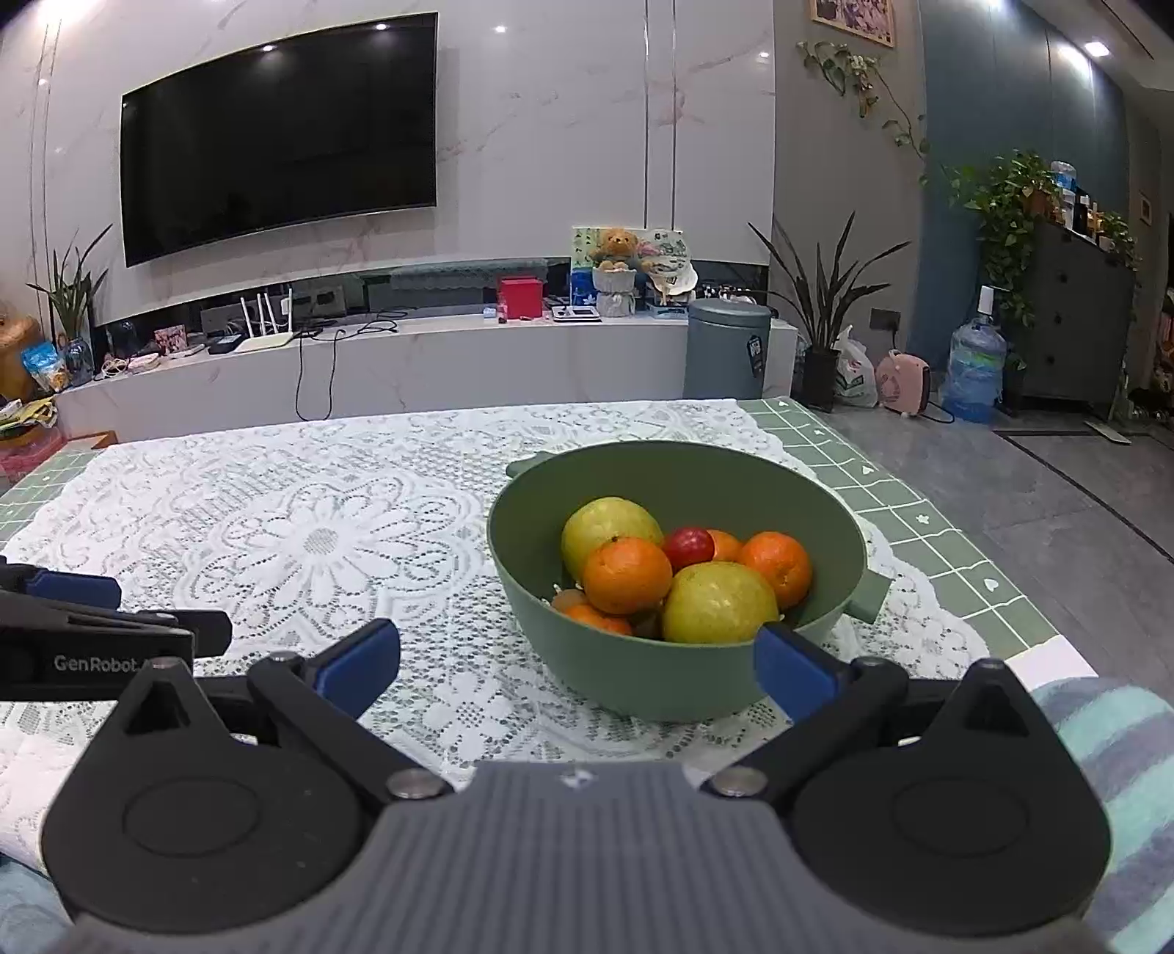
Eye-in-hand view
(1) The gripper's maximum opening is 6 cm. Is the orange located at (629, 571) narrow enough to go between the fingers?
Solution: yes
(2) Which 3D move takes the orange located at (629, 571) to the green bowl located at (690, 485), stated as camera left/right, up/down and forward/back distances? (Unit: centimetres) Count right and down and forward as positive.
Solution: (+5.0, -4.4, +9.8)
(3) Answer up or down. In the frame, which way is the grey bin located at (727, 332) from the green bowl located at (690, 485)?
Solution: up
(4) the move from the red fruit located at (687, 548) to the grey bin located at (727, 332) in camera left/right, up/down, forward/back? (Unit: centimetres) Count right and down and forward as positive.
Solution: (+35.8, -48.9, +116.8)
